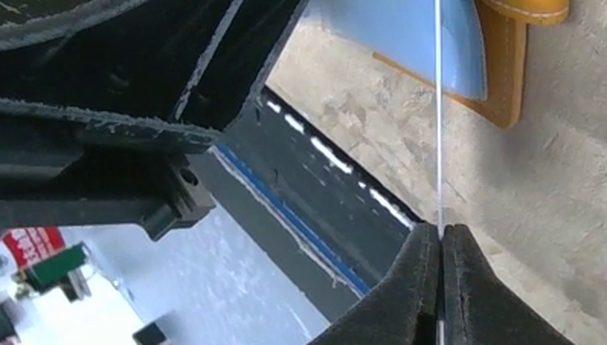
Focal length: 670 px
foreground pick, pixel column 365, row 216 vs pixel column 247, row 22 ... pixel column 247, row 22
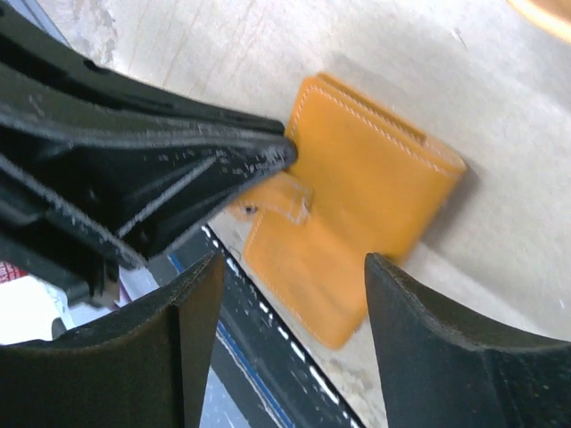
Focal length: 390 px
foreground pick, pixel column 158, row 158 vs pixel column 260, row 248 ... pixel column 158, row 158
